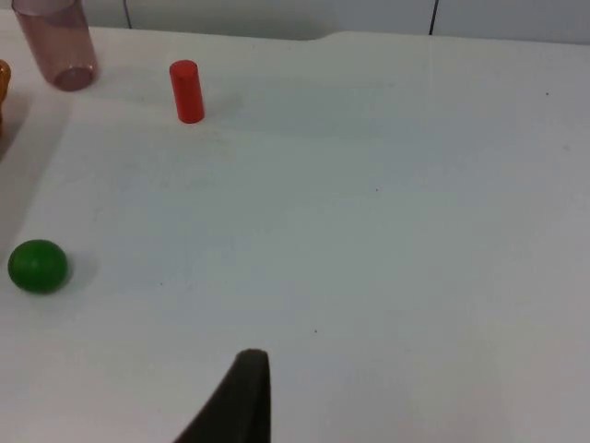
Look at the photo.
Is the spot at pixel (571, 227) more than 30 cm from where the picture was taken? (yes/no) Yes.
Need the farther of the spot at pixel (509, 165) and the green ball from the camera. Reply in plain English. Looking at the spot at pixel (509, 165) and the green ball, the one further back is the spot at pixel (509, 165).
